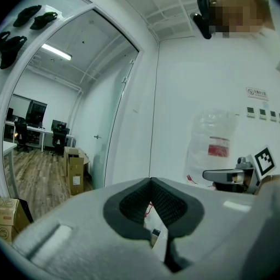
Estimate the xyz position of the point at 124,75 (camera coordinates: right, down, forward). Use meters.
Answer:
(-0.217, -0.814, 0.882)

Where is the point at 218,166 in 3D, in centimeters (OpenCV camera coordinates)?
(39.5, 14.1, 30.3)

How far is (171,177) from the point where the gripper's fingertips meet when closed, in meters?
0.662

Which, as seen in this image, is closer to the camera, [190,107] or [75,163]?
[190,107]

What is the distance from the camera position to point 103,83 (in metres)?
2.184

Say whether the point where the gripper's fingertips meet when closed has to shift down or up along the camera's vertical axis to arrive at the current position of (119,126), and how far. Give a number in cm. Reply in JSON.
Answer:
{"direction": "up", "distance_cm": 18.7}

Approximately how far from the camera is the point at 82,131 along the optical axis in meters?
2.444

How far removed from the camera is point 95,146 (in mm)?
1600

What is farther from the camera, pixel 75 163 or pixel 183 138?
pixel 75 163

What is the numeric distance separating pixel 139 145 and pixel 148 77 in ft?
3.140

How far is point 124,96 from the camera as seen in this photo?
0.817 meters

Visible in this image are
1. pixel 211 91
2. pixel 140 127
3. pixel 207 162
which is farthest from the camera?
pixel 140 127

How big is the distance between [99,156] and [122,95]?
3.717 ft

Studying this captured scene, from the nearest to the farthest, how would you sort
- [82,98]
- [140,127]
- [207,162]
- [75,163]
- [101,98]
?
[207,162], [140,127], [75,163], [101,98], [82,98]

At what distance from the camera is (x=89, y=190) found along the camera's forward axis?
132.4 cm

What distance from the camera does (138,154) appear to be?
0.908m

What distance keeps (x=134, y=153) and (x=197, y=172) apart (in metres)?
0.689

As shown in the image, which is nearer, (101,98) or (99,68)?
(101,98)

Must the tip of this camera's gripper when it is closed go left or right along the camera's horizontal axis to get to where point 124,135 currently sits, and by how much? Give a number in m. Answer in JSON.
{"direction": "left", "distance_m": 0.191}

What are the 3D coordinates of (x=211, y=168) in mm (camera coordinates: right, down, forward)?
(368, 154, 320)

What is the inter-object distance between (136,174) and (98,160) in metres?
0.891

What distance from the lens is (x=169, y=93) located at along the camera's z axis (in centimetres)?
77.5

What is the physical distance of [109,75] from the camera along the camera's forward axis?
2.036 m

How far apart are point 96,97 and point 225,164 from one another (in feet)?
9.438

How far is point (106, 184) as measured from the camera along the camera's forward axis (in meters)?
0.778

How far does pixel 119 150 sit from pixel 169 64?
4.190 ft

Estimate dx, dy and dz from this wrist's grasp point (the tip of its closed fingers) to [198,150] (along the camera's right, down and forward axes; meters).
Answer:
(0.299, 0.006, 0.279)
